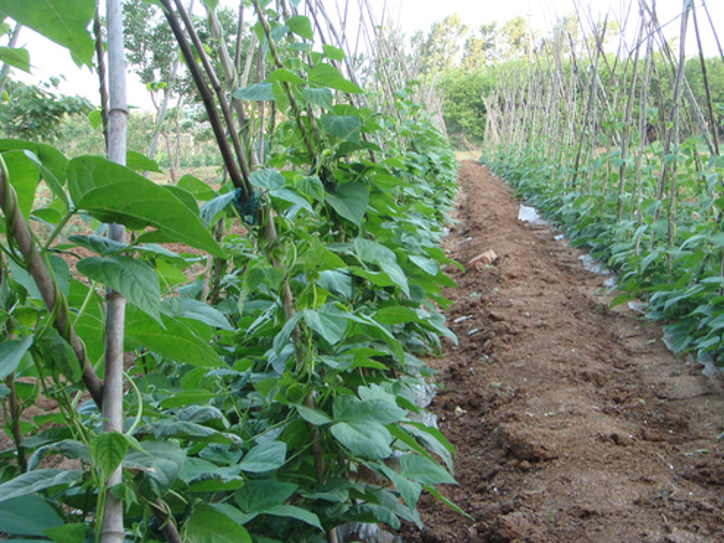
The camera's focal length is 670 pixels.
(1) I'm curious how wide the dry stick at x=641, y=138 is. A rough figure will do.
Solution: Around 2 cm
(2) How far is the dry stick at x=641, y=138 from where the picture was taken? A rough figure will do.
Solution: Around 471 cm
